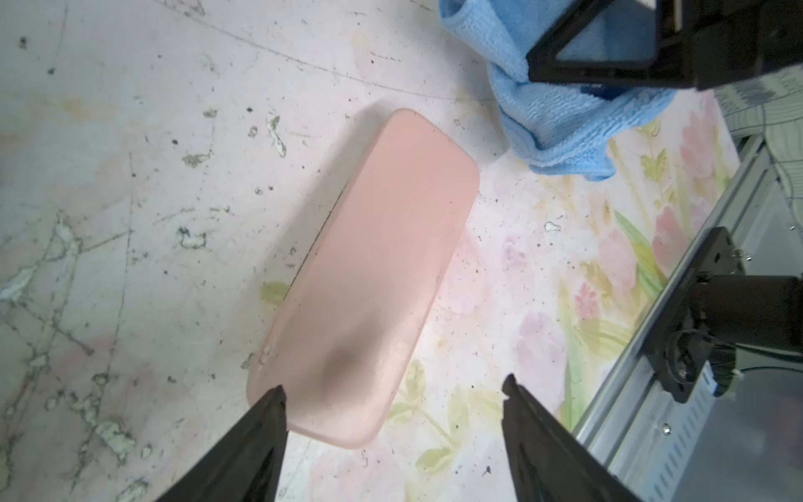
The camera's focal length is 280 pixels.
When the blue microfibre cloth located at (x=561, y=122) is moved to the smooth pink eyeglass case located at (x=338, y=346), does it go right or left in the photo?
left
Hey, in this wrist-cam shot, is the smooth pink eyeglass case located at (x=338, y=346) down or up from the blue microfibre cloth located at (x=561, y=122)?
down
